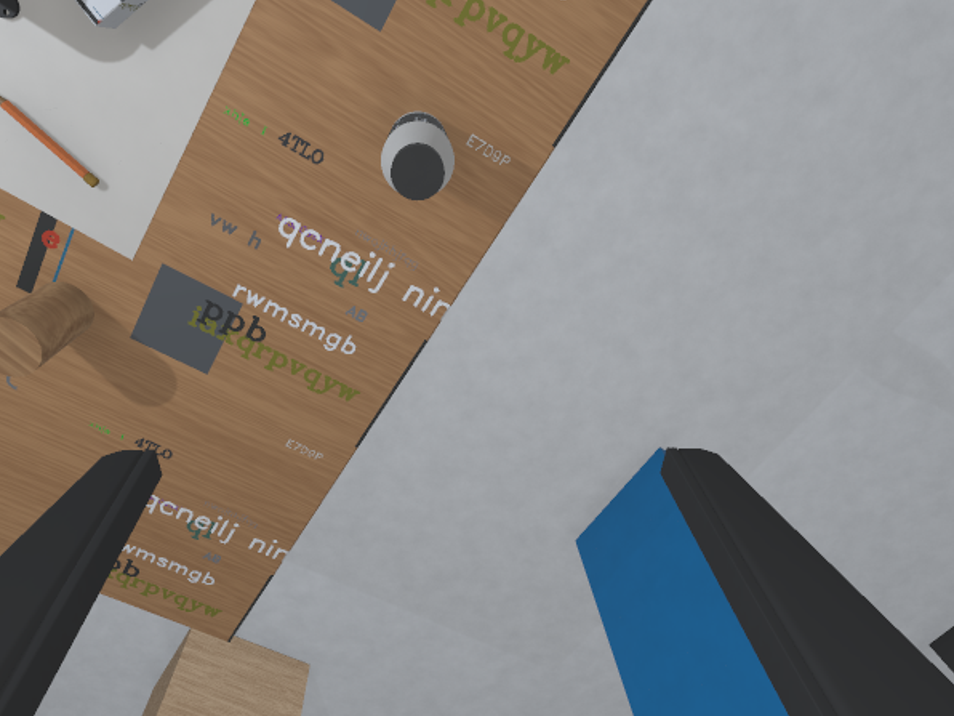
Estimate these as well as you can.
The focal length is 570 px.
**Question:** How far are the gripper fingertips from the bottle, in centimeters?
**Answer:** 25.2

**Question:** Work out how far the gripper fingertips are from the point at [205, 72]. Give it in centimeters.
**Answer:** 42.8

